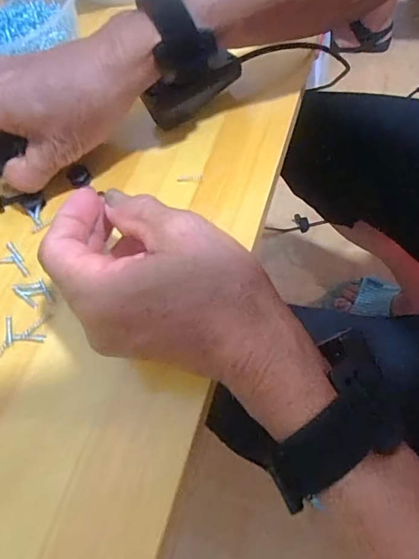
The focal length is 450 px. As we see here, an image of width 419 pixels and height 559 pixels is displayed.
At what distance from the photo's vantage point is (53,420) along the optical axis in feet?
0.794

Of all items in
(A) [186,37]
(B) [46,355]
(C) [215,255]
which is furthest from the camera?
(B) [46,355]

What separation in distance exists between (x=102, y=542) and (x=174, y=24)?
0.247 metres

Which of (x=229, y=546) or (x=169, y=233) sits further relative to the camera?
(x=229, y=546)

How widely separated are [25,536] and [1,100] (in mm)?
205

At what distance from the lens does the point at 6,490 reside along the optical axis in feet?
0.766

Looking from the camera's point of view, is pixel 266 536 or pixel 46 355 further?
pixel 266 536

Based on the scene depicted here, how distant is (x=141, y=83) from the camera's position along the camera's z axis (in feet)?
0.807

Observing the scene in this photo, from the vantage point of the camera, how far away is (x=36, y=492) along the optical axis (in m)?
0.231

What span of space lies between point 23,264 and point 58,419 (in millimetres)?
95

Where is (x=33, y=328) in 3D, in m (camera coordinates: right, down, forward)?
(-0.092, 0.020, 0.267)

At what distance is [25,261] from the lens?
28.6 cm

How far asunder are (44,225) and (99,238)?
0.226 feet

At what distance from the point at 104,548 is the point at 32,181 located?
191 millimetres

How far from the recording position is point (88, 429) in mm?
237

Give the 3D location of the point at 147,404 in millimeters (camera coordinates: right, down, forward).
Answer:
(-27, 55, 237)

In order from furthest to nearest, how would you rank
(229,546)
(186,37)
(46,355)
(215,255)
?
1. (229,546)
2. (46,355)
3. (186,37)
4. (215,255)

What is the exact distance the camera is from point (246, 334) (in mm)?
186

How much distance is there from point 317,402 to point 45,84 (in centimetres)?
21.0

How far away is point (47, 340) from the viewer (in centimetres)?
26.2

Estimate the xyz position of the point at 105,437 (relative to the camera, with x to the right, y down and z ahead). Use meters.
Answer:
(-0.045, 0.068, 0.235)

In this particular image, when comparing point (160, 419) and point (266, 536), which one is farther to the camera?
point (266, 536)

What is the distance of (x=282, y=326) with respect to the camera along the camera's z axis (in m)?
0.187
